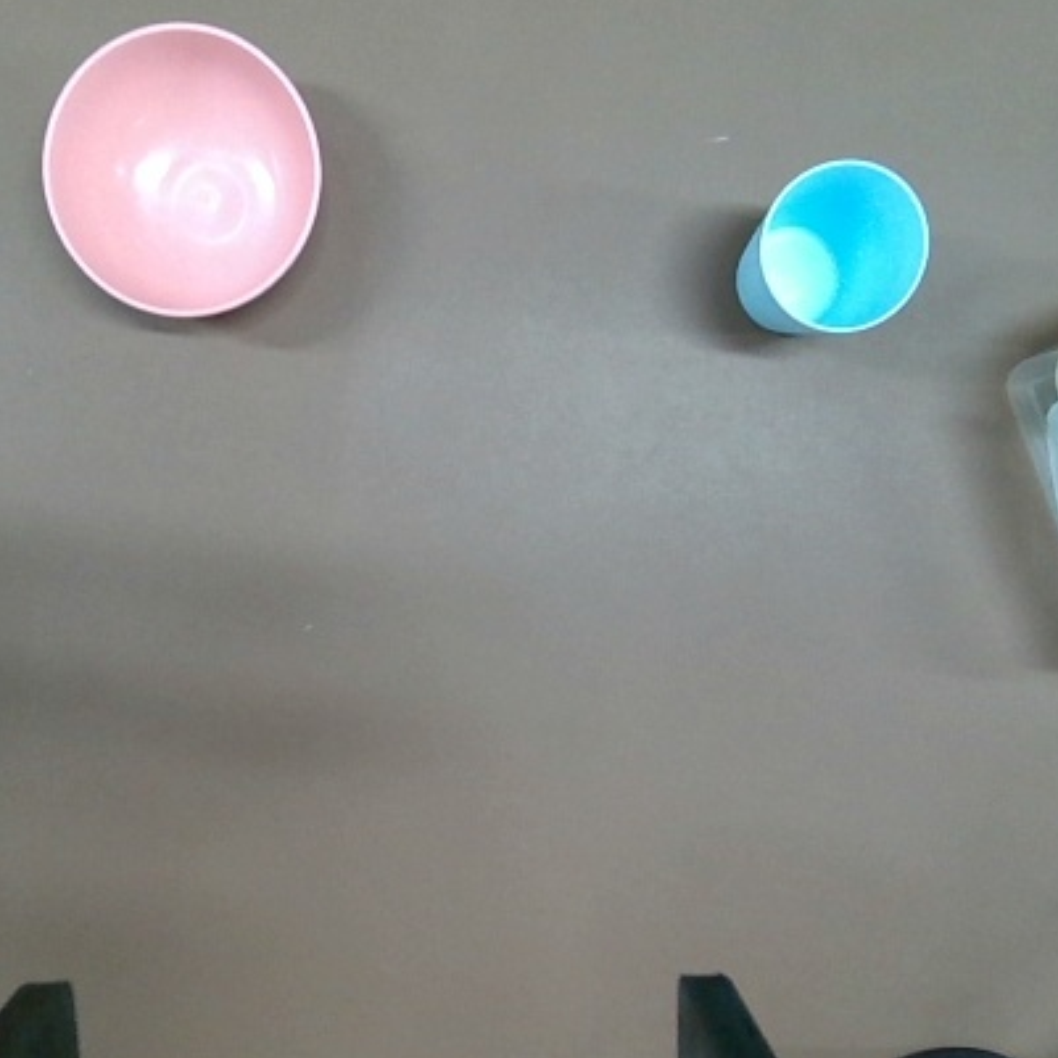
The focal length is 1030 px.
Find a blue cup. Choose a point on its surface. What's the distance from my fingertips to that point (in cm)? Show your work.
Where the fingertips would meet: pixel (382, 990), depth ~ 16.4 cm
Blue cup: pixel (840, 251), depth ~ 53.2 cm
Ahead = object depth - fingertip depth = 53.2 - 16.4 = 36.8 cm
Right of the fingertips ~ 21.5 cm
Down from the fingertips ~ -25.2 cm
Total distance = sqrt(ahead**2 + right**2 + down**2) = sqrt(36.8**2 + 21.5**2 + (-25.2)**2) = 49.5 cm
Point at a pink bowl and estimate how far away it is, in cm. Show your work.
Position in the image: (183, 146)
Opposite edges: (43, 170), (320, 170)
Size in pixels = 320 - 43 = 277 px
Physical size ~ 13.5 cm
Depth = focal length * physical size / size in pixels = 1030 * 13.5 / 277 = 50.2 cm
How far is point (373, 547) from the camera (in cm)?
56.9
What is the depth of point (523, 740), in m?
0.585
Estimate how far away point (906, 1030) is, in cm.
61.1
